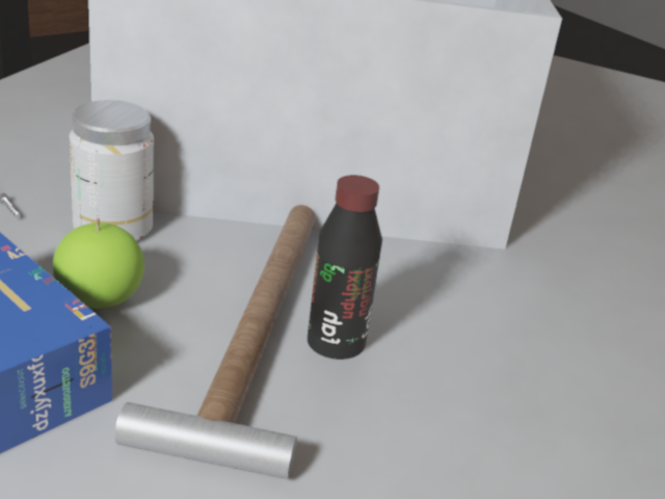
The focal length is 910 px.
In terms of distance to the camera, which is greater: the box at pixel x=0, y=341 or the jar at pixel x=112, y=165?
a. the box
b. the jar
b.
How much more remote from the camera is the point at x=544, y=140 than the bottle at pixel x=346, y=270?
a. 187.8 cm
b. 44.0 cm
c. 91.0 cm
b.
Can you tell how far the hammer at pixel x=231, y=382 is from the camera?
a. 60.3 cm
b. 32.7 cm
a.
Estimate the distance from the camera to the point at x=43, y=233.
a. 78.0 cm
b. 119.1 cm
a.
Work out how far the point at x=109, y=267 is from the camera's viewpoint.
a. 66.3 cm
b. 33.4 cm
a.
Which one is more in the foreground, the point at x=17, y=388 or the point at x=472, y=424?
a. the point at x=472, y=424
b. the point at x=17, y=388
b.
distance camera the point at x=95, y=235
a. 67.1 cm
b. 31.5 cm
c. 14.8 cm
a.
